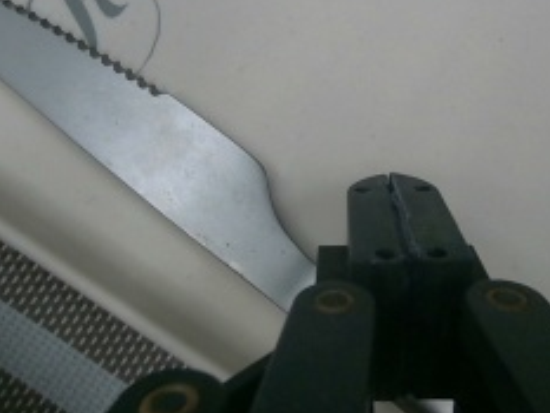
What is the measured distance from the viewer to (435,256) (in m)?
0.07

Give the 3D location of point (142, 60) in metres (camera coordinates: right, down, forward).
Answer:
(-0.029, -0.033, 0.118)

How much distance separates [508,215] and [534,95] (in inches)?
1.16

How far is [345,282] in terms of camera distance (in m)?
0.07

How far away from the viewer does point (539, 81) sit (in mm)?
113

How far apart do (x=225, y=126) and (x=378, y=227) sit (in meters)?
0.05

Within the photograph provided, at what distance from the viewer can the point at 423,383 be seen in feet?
0.26

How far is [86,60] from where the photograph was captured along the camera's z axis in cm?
11.9

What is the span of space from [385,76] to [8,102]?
84 mm

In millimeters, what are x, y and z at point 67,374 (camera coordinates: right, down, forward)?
(-43, 35, 116)

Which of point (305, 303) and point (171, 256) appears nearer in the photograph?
point (305, 303)

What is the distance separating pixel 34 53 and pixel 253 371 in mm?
91

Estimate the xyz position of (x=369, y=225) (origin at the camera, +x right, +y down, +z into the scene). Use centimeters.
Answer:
(1.6, 0.3, 8.3)

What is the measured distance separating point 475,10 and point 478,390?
8.9cm

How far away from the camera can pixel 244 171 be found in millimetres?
115

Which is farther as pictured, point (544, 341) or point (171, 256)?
point (171, 256)

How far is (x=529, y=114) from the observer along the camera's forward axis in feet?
0.37

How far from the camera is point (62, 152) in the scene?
0.12 m

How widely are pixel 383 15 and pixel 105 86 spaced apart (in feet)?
0.21

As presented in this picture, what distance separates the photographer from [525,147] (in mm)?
112

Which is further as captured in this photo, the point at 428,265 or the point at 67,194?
the point at 67,194
